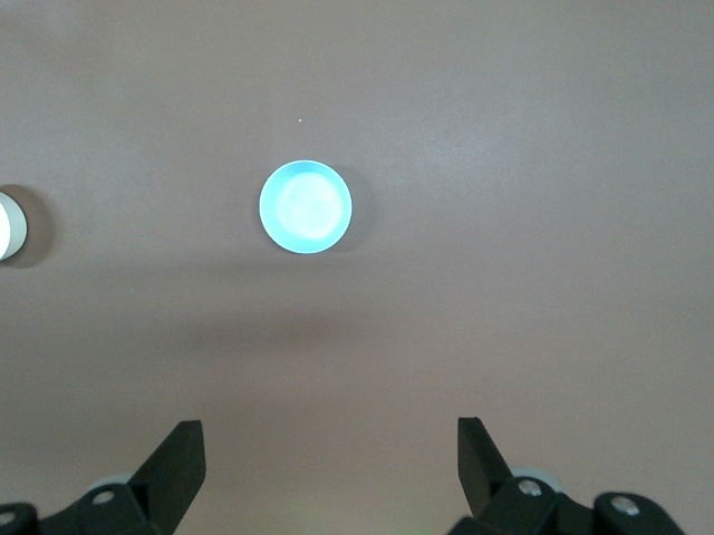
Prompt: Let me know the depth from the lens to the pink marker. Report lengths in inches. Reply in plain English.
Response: This photo doesn't show any pink marker.

